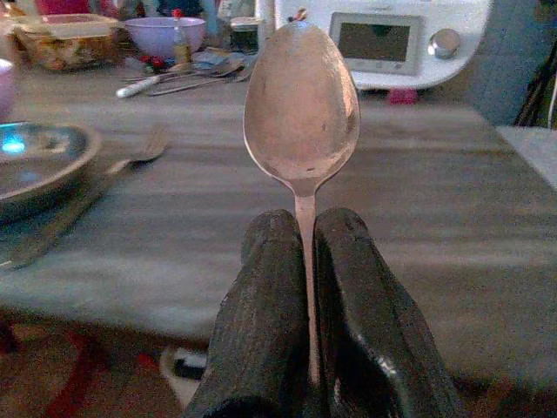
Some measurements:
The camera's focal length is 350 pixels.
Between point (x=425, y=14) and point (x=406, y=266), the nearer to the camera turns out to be point (x=406, y=266).
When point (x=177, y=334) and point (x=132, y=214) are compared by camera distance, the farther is point (x=132, y=214).
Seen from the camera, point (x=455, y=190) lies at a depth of 290 millimetres.
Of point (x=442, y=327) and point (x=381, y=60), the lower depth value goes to point (x=442, y=327).
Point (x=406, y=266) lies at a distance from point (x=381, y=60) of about 360 millimetres.
